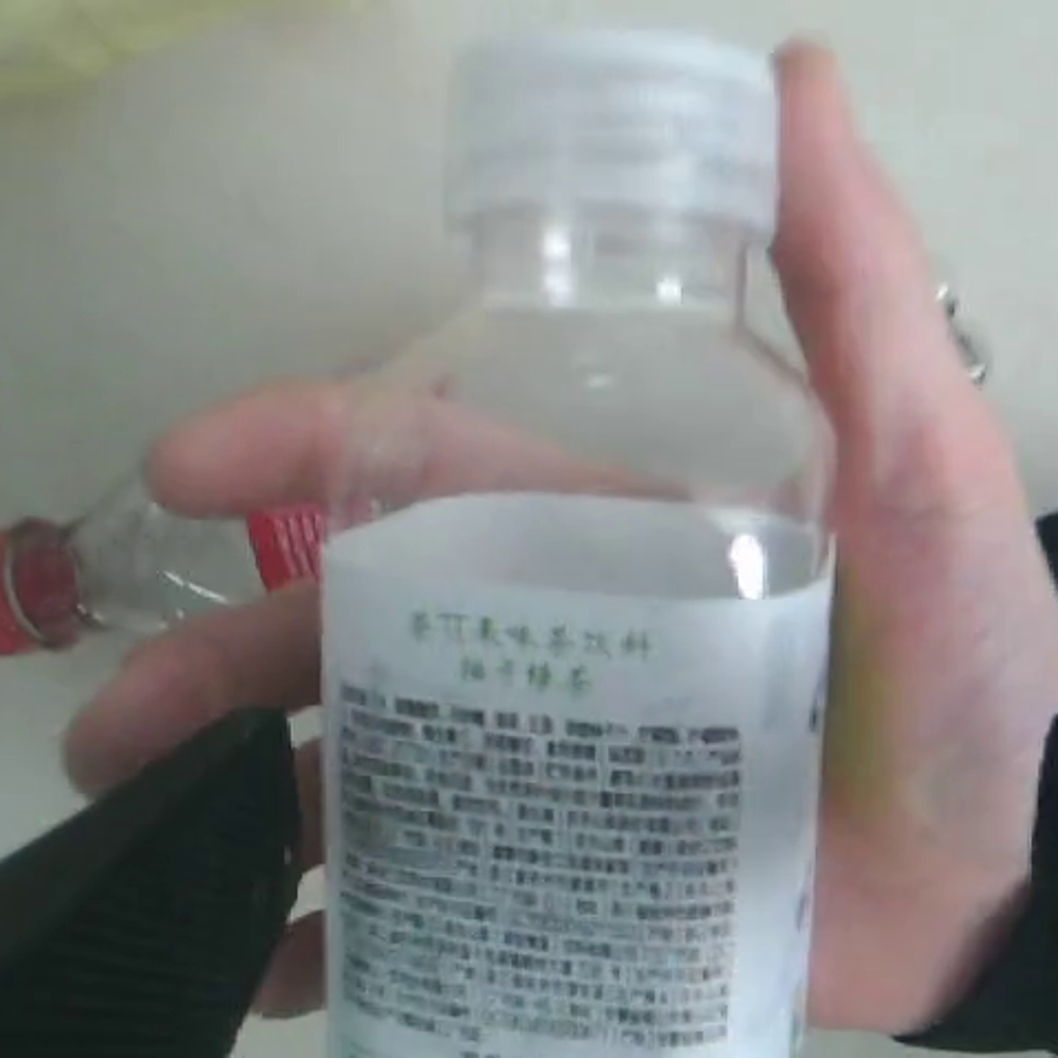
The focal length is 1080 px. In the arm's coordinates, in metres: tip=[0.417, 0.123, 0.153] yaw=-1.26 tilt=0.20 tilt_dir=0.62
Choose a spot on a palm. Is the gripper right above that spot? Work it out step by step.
Palm: pixel (935, 642)
Where the gripper would land: (678, 791)
Error right in the image ≈ 0.032 m
Error up in the image ≈ 0.011 m
Image right, in the arm's axes = (cos(yaw), sin(yaw)) = (cos(-1.26), sin(-1.26)) = (0.306, -0.952)
Image up, in the arm's axes = (-sin(yaw), cos(yaw)) = (0.952, 0.306)
Move = error right × image right + error up × image up = 0.032 × (0.306, -0.952) + 0.011 × (0.952, 0.306) = (0.020, -0.027) m
Target = tip + move = (0.417, 0.123) + (0.020, -0.027) = (0.437, 0.096) m
Distance to move = √(0.020² + (-0.027)²) = 0.034 m
Lined up (within 0.02 m)? 0.034 ≥ 0.02, so no
